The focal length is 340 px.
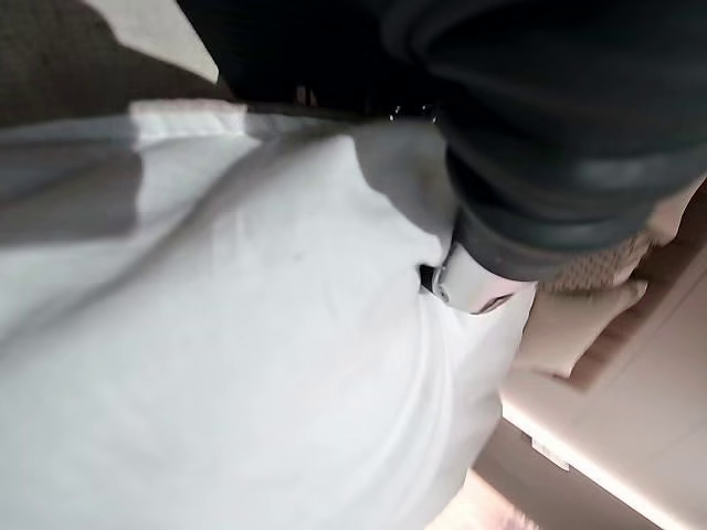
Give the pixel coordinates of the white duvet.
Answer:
(243, 363)

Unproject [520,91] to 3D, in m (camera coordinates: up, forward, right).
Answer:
(0.062, 0.111, 0.051)

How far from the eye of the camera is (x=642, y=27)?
8.9 centimetres

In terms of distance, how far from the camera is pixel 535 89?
0.108 m

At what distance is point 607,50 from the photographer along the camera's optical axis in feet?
0.312

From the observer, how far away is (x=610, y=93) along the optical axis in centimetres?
10.1

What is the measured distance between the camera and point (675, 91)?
0.096m

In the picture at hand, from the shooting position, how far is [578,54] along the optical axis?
0.325 ft

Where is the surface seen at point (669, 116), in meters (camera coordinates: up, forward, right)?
(0.050, 0.101, 0.091)

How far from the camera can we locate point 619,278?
103.0 cm

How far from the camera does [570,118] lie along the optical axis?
0.108 m
